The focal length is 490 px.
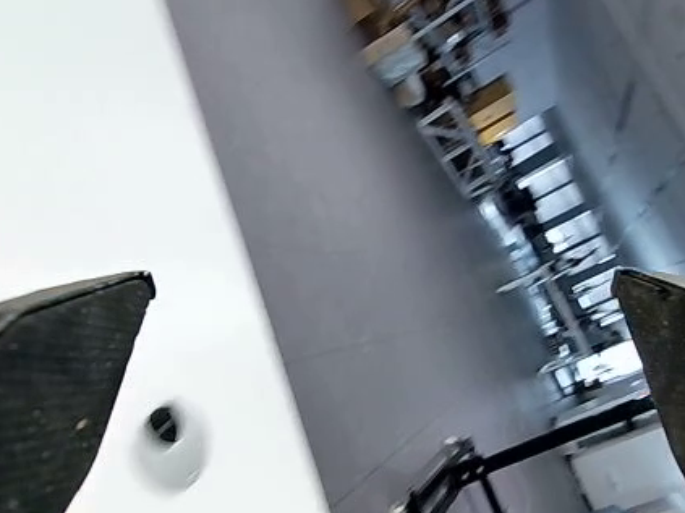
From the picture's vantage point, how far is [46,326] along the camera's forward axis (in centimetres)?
6.9

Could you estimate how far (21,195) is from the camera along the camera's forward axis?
1.023ft

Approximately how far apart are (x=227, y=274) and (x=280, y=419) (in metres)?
0.13

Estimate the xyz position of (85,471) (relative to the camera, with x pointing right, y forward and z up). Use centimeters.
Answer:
(-4.0, 7.9, -3.4)

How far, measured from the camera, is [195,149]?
49.1cm

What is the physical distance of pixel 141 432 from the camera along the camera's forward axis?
29.8 centimetres

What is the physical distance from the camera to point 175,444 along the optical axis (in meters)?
0.31

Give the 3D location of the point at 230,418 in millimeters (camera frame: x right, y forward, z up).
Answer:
(-80, 361, -117)

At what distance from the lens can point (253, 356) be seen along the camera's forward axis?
413 mm

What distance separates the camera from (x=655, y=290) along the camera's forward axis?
7.9 centimetres

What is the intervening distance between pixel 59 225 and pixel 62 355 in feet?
0.94

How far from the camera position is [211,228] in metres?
0.45

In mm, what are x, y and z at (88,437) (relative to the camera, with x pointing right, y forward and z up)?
(-40, 80, -29)

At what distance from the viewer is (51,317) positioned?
0.229 ft
